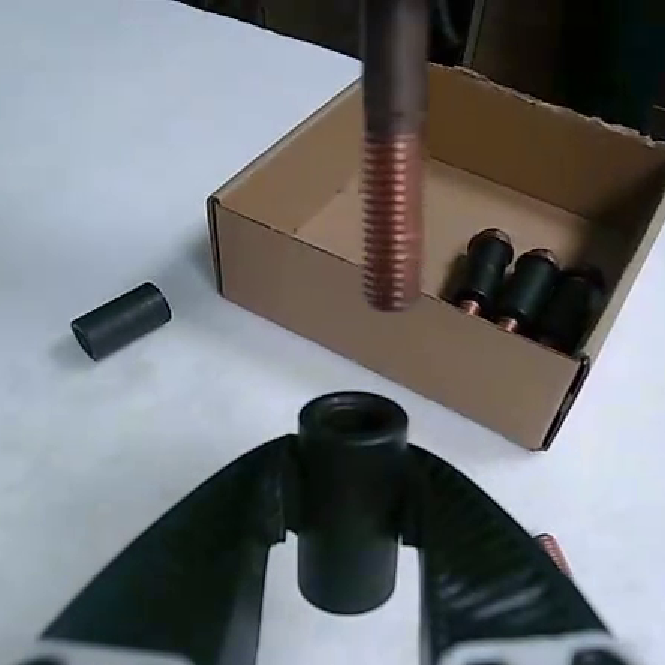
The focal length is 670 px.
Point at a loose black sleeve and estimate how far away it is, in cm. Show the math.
Pixel: (122, 318)
Endpoints: (79, 344), (165, 299)
Span in the image = sqrt((165 - 79)^2 + (344 - 299)^2) = 97 px
Real span ≈ 3.7 cm
Distance from the camera = focal length * real span / span in the image = 670 * 3.7 / 97 = 25.6 cm
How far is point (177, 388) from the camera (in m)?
0.255
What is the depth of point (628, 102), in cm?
95.9
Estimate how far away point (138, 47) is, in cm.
43.0
